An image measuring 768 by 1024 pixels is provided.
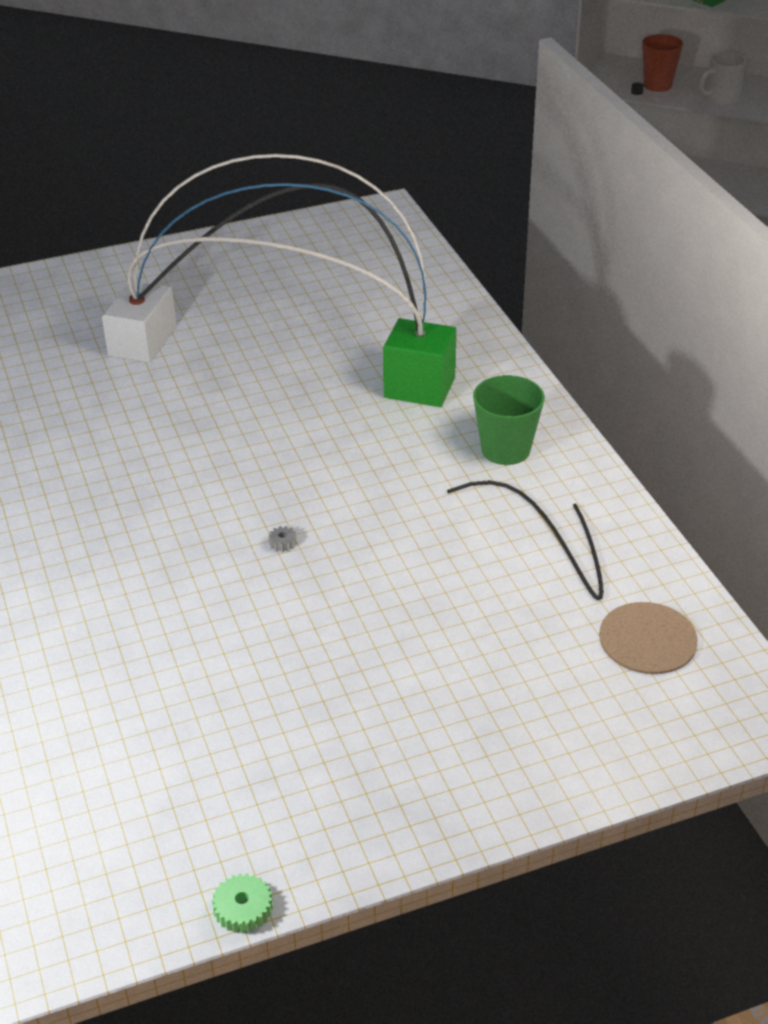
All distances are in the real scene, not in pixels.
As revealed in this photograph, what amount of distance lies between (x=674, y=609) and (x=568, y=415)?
1.182ft

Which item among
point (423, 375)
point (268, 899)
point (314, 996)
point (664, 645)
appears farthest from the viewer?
point (314, 996)

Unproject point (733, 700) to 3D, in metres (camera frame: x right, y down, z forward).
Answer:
(0.354, 0.191, 1.493)

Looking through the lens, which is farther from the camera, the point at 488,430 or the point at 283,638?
the point at 488,430

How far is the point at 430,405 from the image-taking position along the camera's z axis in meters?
1.871

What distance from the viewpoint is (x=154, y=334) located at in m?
1.947

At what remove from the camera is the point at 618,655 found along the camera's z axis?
5.042 feet

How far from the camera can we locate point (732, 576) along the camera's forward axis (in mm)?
2071

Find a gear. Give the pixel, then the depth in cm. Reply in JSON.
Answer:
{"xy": [282, 539], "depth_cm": 166.6}

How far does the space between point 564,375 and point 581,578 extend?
2.910 feet

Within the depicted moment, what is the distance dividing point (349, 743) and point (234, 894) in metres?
0.209

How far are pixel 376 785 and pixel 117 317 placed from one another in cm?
79.5

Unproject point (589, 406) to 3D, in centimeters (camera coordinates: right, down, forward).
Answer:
(33.3, -17.1, 239.1)

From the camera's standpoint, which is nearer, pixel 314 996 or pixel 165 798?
pixel 165 798

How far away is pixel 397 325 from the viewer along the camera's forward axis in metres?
1.867

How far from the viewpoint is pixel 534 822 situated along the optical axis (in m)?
1.382

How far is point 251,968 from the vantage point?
6.658 feet

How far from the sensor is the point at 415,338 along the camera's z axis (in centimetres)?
184.5
